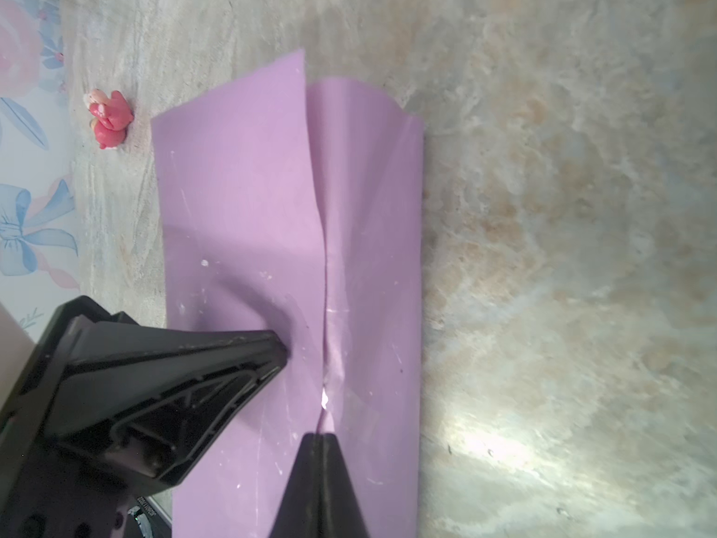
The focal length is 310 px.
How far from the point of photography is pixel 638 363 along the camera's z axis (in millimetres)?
138

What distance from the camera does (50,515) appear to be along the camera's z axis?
0.087 meters

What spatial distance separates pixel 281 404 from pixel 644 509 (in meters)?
0.152

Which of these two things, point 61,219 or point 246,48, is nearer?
point 246,48

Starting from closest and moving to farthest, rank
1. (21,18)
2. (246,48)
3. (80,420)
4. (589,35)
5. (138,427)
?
(80,420) → (138,427) → (589,35) → (246,48) → (21,18)

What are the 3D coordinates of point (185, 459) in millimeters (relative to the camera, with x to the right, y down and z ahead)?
(-75, 77, 127)

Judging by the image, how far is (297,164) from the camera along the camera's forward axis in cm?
10.8

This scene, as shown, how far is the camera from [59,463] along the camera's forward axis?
0.093 metres

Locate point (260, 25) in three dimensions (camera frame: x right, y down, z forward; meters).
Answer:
(-0.073, -0.168, 0.226)

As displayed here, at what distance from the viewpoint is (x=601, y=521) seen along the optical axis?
14.7 cm

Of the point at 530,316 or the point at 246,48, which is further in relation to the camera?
the point at 246,48

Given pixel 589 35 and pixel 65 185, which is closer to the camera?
pixel 589 35

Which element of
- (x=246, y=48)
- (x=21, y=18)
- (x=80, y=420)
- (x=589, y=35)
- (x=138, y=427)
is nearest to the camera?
(x=80, y=420)

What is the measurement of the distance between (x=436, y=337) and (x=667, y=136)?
11.6 centimetres

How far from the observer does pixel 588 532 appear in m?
0.150

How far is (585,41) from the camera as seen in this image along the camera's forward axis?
138 millimetres

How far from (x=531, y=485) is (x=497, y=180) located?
0.448 feet

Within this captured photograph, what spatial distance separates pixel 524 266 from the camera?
0.507 feet

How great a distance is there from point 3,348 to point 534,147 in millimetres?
230

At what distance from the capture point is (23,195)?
1.529 ft

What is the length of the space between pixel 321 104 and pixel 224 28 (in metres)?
0.219

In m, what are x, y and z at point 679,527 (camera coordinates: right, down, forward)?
(0.121, 0.092, 0.135)
